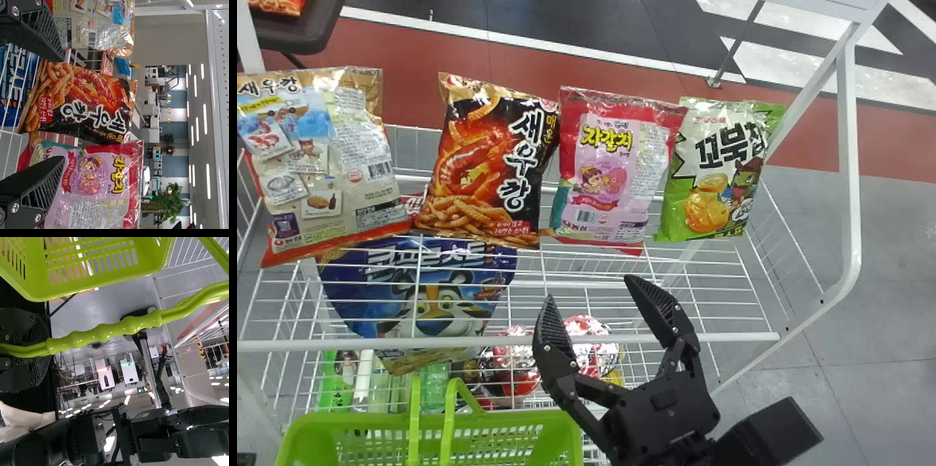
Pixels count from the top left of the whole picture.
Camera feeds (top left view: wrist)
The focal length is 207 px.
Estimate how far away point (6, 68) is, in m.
0.395
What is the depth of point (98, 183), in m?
0.338
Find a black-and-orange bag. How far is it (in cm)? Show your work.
Pixel: (87, 95)
Edge pixels: (31, 95), (133, 111)
Size in the image = √((133 - 31)² + (111 - 95)²) = 103 px
Real size ≈ 18.1 cm
Depth = focal length × real size / size in the image = 207 × 18.1 / 103 = 36.4 cm
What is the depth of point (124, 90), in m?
0.399
